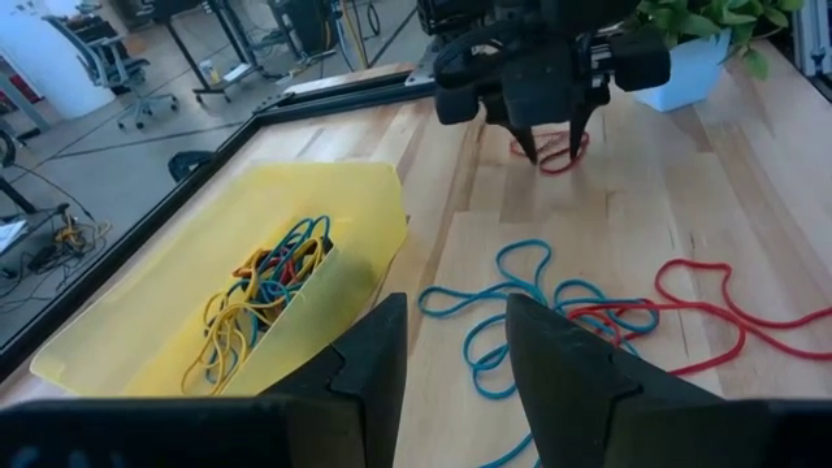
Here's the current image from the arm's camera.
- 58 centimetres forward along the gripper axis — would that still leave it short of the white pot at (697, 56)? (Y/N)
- N
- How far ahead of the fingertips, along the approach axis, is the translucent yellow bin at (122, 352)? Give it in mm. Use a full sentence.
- The along-axis distance from the fingertips to the translucent yellow bin at (122, 352) works out to 194 millimetres.
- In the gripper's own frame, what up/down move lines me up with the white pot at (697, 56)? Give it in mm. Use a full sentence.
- The TCP, moving up or down in the gripper's own frame to center on the white pot at (697, 56), needs to go 80 millimetres up.
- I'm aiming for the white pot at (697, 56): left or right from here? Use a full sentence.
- To line up with the white pot at (697, 56), the gripper must shift right.
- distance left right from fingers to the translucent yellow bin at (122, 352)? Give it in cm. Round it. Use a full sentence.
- The left/right displacement of the translucent yellow bin at (122, 352) relative to the tool tip is 26 centimetres left.
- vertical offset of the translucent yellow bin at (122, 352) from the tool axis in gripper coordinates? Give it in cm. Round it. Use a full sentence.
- In the tool frame, the vertical correction needed to align with the translucent yellow bin at (122, 352) is 15 centimetres down.
